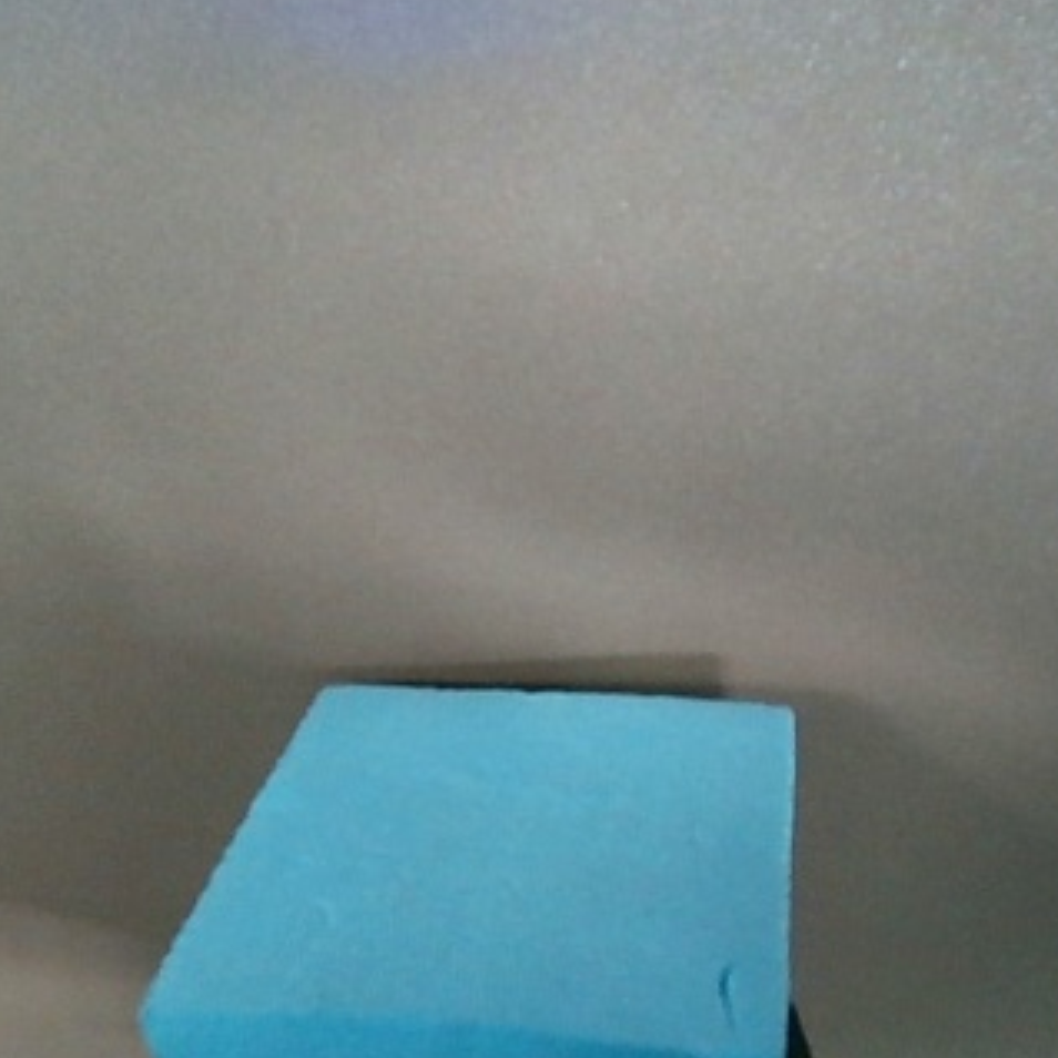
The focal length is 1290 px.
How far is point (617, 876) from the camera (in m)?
0.14
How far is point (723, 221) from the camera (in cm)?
15.0
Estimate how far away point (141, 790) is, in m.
0.18
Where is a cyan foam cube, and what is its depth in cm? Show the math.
Pixel: (467, 999)
Opposite edges: (147, 1035), (782, 1054)
Size in the image = √((782 - 147)² + (1054 - 1035)²) = 635 px
Physical size ≈ 6.0 cm
Depth = focal length · physical size / size in the image = 1290 · 6.0 / 635 = 12.2 cm
